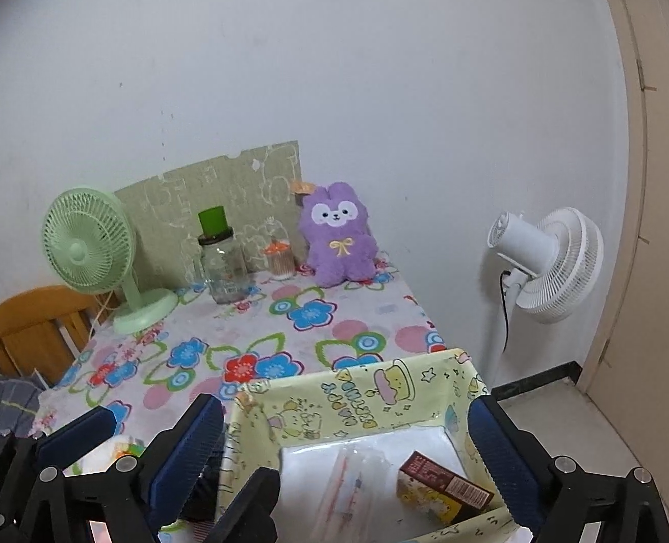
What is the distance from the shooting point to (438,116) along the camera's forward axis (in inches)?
24.96

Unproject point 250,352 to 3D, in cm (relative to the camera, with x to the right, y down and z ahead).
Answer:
(-12.6, 11.8, 44.7)

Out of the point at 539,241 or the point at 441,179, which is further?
the point at 441,179

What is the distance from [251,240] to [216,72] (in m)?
0.40

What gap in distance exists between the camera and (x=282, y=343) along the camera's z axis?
0.46 m

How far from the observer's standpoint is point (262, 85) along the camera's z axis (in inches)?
22.62

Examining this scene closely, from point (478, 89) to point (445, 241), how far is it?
1.326 ft

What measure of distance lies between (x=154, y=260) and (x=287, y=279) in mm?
353

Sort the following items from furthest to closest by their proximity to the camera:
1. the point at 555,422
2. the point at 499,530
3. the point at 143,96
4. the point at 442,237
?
1. the point at 555,422
2. the point at 442,237
3. the point at 143,96
4. the point at 499,530

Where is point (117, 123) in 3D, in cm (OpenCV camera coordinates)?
(-50.5, -36.7, 54.6)

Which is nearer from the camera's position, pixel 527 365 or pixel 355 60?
pixel 355 60

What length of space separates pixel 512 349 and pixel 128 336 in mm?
1137

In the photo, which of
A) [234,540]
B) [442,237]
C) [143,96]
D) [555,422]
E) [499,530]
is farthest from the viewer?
[555,422]

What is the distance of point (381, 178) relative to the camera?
0.69 meters

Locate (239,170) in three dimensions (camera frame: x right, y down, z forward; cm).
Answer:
(-20.6, -22.6, 64.5)

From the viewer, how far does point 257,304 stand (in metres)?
0.58

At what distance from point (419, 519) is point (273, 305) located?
0.44 meters

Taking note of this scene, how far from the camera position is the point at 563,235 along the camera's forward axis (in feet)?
1.86

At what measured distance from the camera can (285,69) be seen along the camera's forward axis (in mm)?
564

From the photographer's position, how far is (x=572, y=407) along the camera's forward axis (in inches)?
36.87

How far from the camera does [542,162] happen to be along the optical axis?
68.7 centimetres

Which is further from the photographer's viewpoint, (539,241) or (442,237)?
(442,237)

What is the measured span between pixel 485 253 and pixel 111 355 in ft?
3.01
